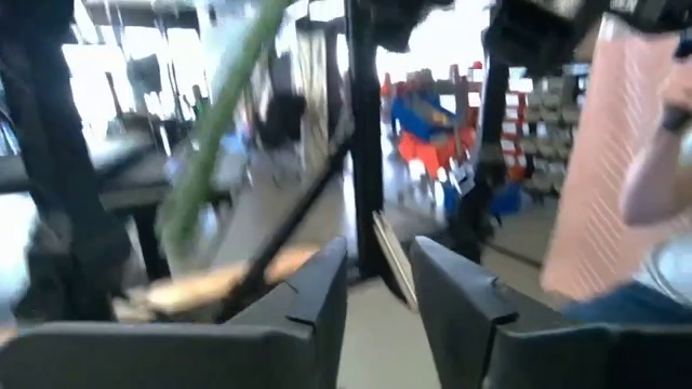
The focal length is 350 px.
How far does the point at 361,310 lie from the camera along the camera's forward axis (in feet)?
1.484

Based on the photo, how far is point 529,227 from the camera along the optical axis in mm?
2560

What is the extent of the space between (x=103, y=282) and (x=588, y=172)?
1.917m

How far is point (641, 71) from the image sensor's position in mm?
1461

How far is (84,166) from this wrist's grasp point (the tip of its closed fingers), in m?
0.359

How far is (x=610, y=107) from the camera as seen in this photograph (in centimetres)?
156.1

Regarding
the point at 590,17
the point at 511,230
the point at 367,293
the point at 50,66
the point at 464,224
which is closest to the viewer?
the point at 590,17

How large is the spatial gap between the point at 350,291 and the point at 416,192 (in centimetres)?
278.0

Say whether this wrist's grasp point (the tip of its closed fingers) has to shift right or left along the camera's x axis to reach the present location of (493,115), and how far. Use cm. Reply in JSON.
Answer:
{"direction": "right", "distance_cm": 22.6}

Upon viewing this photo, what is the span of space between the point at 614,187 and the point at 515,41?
1812 millimetres

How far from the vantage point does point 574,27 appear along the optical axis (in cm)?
15.3

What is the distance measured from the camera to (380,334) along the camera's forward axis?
409 millimetres

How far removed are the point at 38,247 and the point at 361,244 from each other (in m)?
0.361

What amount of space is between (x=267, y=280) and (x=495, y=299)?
458 millimetres

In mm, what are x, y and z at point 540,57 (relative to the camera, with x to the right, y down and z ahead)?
(89, -65, 161)

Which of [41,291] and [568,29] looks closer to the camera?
[568,29]

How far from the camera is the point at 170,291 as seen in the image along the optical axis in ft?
1.580

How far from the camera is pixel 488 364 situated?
0.061 meters

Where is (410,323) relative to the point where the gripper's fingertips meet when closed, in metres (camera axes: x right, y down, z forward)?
(0.065, 0.133, 0.314)

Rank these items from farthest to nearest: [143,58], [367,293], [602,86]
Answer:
[143,58], [602,86], [367,293]

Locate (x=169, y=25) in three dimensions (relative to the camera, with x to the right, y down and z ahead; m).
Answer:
(-1.606, -1.545, 3.103)

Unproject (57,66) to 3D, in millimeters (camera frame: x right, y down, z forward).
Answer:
(-261, -118, 311)

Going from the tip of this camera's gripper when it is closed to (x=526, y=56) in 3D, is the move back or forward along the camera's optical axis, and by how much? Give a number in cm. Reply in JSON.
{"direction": "forward", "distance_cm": 5.2}

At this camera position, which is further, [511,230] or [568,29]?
[511,230]

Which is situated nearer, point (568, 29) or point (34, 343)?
point (34, 343)

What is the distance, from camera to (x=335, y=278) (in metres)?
0.078

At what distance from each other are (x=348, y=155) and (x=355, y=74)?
0.102m
